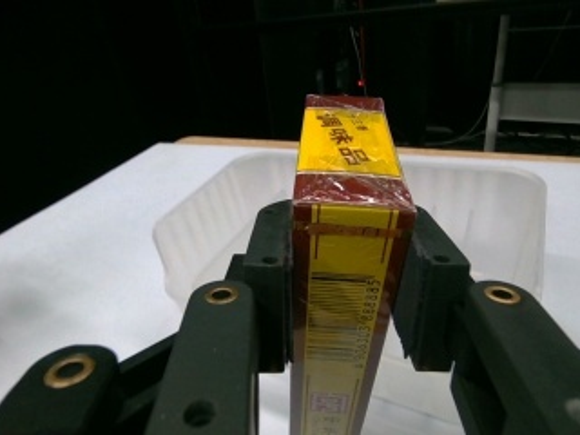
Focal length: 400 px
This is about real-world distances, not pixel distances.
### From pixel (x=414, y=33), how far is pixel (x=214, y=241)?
It's about 1.63 meters.

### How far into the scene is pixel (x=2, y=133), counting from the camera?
Depth: 1.09 meters.

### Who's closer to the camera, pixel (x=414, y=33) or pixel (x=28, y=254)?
Pixel (x=28, y=254), by the look of it.

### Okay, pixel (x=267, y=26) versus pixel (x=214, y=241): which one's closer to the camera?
Pixel (x=214, y=241) is nearer.

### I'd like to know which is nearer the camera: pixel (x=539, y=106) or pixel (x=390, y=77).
It looks like pixel (x=539, y=106) is nearer.

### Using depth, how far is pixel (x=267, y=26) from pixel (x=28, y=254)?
Straight line: 1.15 meters.

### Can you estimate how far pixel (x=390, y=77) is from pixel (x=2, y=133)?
Approximately 1.51 meters.

